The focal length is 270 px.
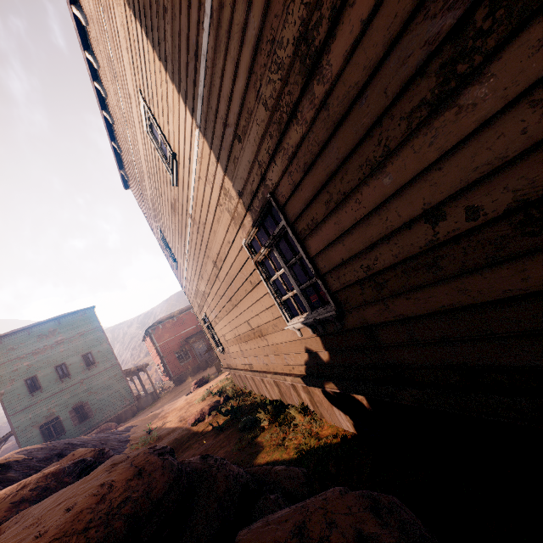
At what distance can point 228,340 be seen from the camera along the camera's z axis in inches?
345

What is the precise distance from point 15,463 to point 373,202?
37.7 feet

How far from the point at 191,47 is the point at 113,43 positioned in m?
4.07

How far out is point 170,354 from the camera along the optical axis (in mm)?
30391

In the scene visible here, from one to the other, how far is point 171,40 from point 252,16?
195 centimetres

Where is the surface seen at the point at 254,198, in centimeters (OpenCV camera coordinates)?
(-21, -92, 343)

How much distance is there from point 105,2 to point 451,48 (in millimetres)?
6705

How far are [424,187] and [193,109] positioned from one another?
3.48m

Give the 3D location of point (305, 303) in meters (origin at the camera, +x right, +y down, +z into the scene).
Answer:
(0.44, 0.41, 3.54)

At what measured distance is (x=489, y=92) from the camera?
122 centimetres

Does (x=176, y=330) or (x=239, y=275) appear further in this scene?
(x=176, y=330)

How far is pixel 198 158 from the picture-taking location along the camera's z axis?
4426mm

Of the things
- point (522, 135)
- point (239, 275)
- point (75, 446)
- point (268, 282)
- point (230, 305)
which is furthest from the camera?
point (75, 446)

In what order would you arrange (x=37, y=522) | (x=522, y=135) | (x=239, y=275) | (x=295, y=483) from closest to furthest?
(x=522, y=135) → (x=37, y=522) → (x=295, y=483) → (x=239, y=275)

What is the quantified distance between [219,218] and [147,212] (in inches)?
344

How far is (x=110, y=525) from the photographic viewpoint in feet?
5.75

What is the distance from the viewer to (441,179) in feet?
5.02

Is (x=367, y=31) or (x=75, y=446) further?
(x=75, y=446)

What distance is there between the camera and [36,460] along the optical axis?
26.9 feet

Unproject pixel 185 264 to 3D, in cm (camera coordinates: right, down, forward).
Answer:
(-299, -25, 943)

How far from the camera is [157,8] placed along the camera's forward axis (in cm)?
348

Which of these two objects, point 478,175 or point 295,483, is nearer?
point 478,175

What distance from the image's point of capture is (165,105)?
4645 mm
